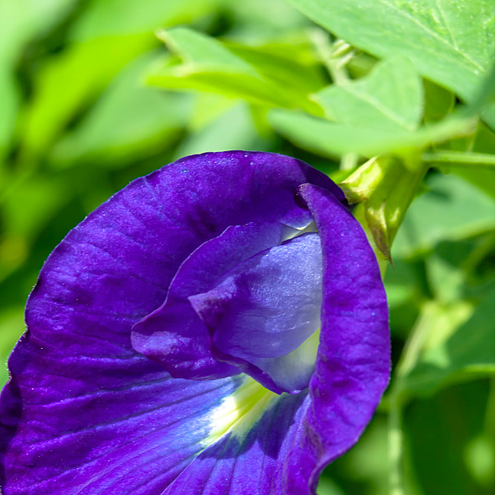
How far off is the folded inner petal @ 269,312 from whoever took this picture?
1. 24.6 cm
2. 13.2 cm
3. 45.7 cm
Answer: 2
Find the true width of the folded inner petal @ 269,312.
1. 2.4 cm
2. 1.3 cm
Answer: 2
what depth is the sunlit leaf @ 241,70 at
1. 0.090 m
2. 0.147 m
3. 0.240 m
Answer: 2
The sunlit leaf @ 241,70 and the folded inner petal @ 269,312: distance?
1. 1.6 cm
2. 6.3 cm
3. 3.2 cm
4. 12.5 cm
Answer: 3
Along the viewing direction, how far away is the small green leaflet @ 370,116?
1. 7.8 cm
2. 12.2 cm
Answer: 2
